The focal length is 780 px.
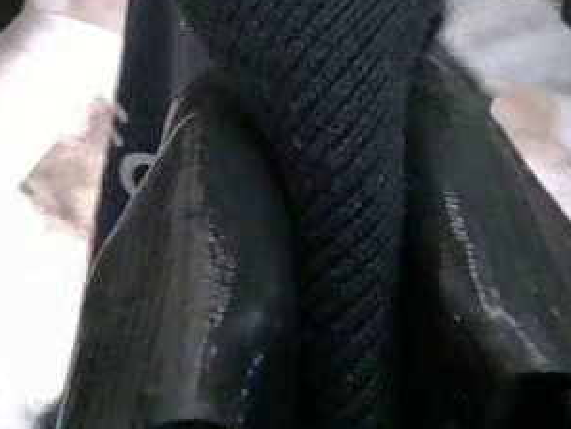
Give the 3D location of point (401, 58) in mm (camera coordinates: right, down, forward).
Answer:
(10, -14, 67)

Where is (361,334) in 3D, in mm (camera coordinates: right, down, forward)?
(6, 9, 63)

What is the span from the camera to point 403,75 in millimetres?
68

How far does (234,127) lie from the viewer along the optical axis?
0.066m

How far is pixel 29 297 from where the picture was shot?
2.896 ft

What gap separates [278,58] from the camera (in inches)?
2.54

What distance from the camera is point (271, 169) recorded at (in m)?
0.065

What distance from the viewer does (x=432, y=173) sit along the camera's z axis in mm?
64

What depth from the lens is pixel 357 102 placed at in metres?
0.063

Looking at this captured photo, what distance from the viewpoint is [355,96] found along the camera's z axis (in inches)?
2.50

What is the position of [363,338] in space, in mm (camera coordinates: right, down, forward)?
(6, 10, 63)

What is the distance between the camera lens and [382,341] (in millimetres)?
63

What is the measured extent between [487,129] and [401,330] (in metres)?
0.020
